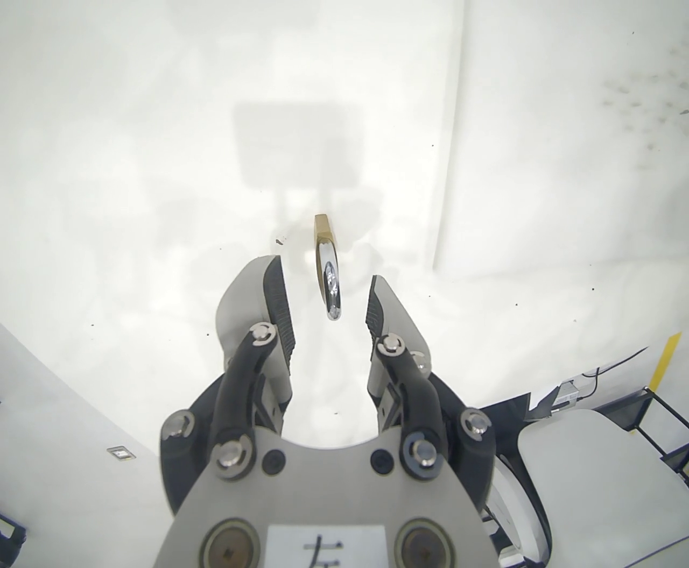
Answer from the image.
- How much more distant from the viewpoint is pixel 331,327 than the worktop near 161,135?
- 0.073 metres
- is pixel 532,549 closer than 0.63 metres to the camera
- Yes
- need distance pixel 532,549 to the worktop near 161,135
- 0.607 metres
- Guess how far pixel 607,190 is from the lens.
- 0.159 metres
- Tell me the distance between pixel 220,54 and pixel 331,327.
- 0.172 metres
